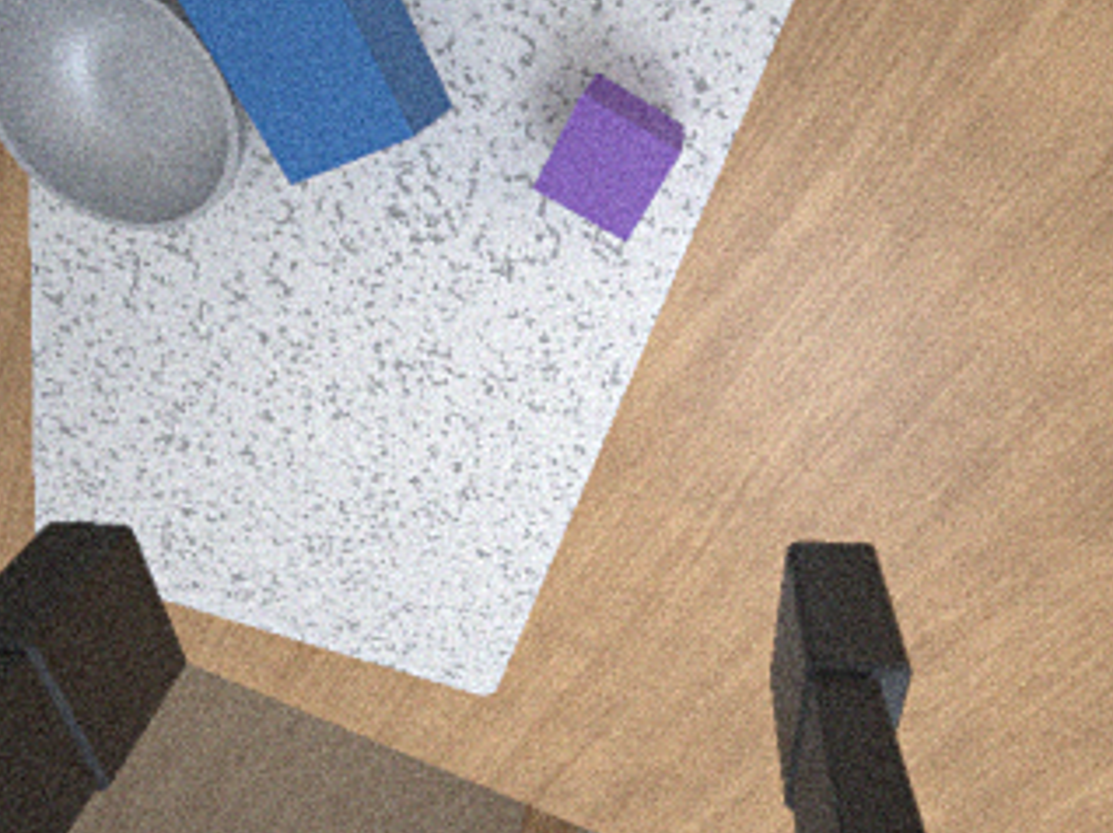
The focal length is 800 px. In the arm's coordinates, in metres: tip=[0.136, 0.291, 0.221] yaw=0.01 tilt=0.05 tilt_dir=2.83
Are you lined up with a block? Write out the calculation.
Block: pixel (610, 159)
Spot straight below the gripper: (629, 151)
Error right in the image ≈ -0.006 m
Error up in the image ≈ -0.003 m
Image right, in the arm's axes = (cos(yaw), sin(yaw)) = (cos(0.01), sin(0.01)) = (1.000, 0.010)
Image up, in the arm's axes = (-sin(yaw), cos(yaw)) = (-0.010, 1.000)
Move = error right × image right + error up × image up = -0.006 × (1.000, 0.010) + (-0.003) × (-0.010, 1.000) = (-0.006, -0.003) m
Goal = tip + move = (0.136, 0.291) + (-0.006, -0.003) = (0.130, 0.288) m
Length of the move = √((-0.006)² + (-0.003)²) = 0.007 m
Lined up (within 0.02 m)? 0.007 < 0.02, so yes
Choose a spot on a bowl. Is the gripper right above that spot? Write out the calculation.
Bowl: pixel (106, 96)
Spot straight below the gripper: (629, 151)
Error right in the image ≈ -0.192 m
Error up in the image ≈ 0.006 m
Image right, in the arm's axes = (cos(yaw), sin(yaw)) = (cos(0.01), sin(0.01)) = (1.000, 0.010)
Image up, in the arm's axes = (-sin(yaw), cos(yaw)) = (-0.010, 1.000)
Move = error right × image right + error up × image up = -0.192 × (1.000, 0.010) + 0.006 × (-0.010, 1.000) = (-0.192, 0.004) m
Goal = tip + move = (0.136, 0.291) + (-0.192, 0.004) = (-0.056, 0.295) m
Length of the move = √((-0.192)² + 0.004²) = 0.192 m
Lined up (within 0.02 m)? 0.192 ≥ 0.02, so no
